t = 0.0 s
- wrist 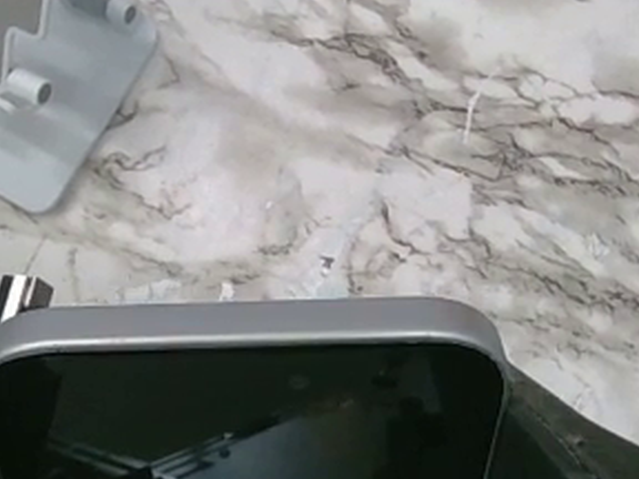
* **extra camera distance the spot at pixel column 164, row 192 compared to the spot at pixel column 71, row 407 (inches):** 12
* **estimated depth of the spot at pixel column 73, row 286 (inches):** 16
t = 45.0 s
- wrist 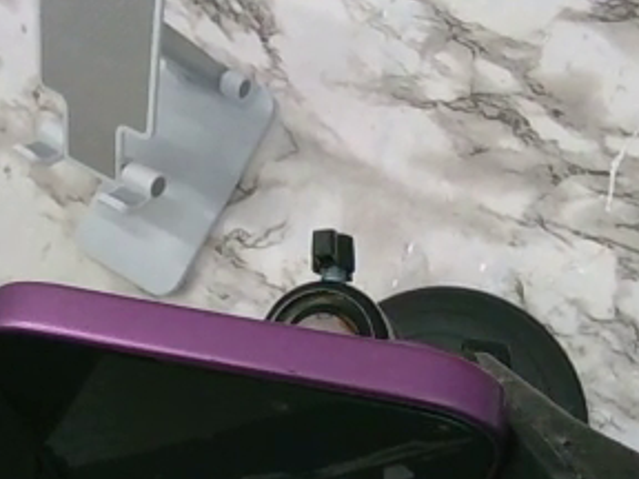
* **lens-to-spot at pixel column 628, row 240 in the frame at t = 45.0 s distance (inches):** 14
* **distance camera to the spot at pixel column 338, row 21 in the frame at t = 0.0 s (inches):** 16
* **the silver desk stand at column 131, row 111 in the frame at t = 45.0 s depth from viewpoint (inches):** 13
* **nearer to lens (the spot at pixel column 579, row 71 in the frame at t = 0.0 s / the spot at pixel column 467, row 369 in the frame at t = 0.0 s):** spot at pixel column 467, row 369 in the frame at t = 0.0 s
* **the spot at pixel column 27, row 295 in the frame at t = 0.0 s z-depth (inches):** 8
